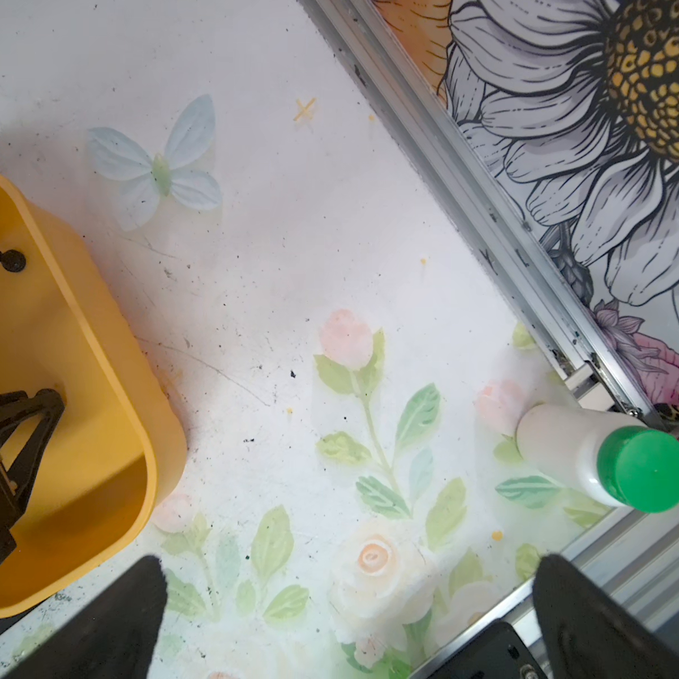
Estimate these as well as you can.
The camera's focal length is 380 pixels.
1. Give the along-axis distance from the fingertip plane to the green cap near (645, 470). I need it in inches. Format: JSON
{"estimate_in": 3.4}
2. How far must the end effector move forward until its tips are level with the yellow tray near (26, 331)? I need it in inches. Format: JSON
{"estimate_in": 8.4}
3. From the wrist camera, does the green cap near (645, 470) show up left or right of the gripper? Format: JSON
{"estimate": "right"}
4. Would the gripper have to move left or right to meet the yellow tray near (26, 331)? Format: JSON
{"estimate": "left"}
